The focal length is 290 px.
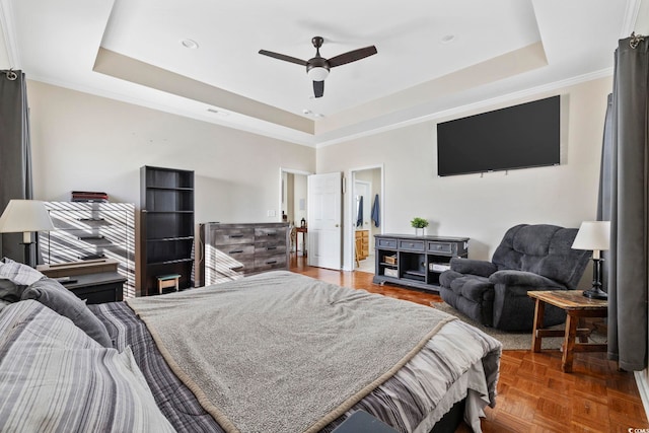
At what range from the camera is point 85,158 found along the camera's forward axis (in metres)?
3.67

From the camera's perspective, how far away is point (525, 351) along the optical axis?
2.48 m

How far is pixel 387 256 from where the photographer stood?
488 centimetres

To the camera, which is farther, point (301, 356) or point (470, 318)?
point (470, 318)

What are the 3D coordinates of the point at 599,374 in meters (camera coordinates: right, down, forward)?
(2.03, 1.16, 2.12)

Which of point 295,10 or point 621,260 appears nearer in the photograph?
point 621,260

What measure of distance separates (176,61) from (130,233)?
87.2 inches

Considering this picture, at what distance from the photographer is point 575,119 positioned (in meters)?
3.42

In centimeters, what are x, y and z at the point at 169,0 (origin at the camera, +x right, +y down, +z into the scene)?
(-133, -186, 248)

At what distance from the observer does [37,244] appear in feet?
9.24

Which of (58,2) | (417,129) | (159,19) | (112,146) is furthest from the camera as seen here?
(417,129)

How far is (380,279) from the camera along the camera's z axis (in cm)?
479

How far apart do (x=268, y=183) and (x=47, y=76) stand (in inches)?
129

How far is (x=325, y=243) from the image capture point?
20.5ft

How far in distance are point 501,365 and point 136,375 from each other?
2.48 meters

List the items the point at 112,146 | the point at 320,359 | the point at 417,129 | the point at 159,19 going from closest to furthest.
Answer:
the point at 320,359, the point at 159,19, the point at 112,146, the point at 417,129

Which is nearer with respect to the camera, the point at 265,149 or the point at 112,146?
the point at 112,146

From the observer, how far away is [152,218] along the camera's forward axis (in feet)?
13.8

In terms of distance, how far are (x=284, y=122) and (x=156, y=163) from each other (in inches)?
86.1

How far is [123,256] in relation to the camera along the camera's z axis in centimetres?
359

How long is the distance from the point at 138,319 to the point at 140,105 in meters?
3.70

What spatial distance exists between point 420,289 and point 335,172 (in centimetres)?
294

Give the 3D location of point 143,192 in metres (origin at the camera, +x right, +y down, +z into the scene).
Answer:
(-2.52, -0.34, 4.00)
